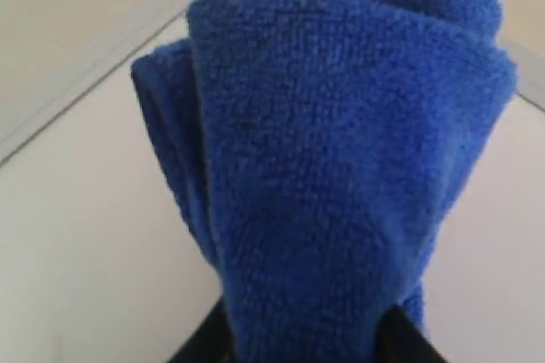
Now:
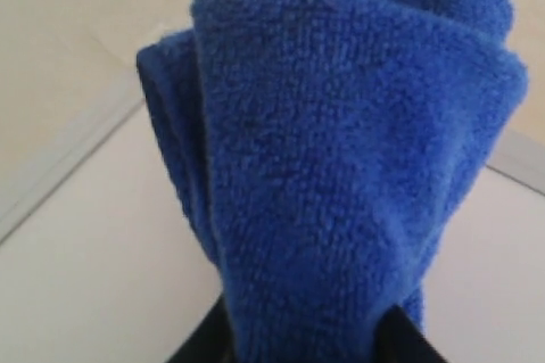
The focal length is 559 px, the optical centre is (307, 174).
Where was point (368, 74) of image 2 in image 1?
moved
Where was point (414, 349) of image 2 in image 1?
on the gripper
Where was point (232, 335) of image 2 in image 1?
on the gripper
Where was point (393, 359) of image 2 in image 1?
on the gripper
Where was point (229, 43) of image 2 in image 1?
moved
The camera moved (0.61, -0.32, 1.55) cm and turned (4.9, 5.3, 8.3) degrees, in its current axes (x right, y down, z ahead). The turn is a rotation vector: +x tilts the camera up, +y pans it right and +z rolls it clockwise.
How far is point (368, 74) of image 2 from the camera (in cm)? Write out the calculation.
Same point in image 1: it moved, so can't triangulate
Depth by eye: about 9.9 cm
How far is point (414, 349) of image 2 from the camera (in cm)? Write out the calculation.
Same point in image 1: it moves with the camera, so can't triangulate
Depth by eye: about 8.9 cm
